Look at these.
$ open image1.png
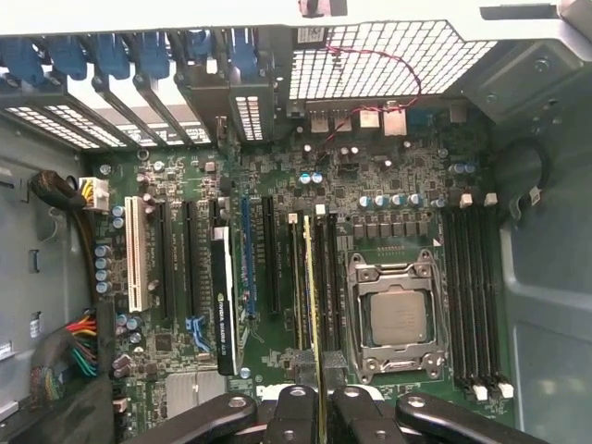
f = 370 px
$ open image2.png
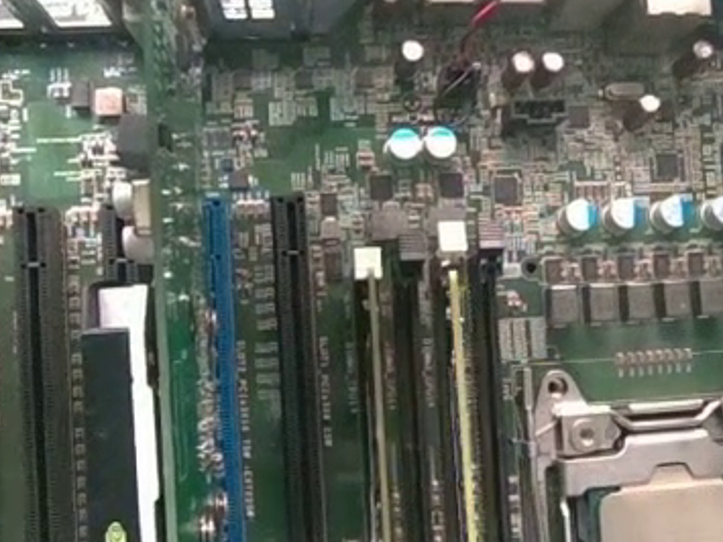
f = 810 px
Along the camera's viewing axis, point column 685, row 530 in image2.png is 20.3 centimetres out.
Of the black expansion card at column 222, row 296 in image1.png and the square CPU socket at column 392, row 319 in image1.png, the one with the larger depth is the square CPU socket.
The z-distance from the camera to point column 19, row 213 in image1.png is 21.3 centimetres.
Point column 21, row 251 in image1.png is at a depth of 21.3 centimetres.
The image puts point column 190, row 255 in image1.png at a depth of 28.1 centimetres.
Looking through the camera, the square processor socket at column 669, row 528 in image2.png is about 20.3 centimetres away.
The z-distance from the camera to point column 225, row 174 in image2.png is 21.2 centimetres.
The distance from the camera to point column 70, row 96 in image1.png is 18.6 centimetres.
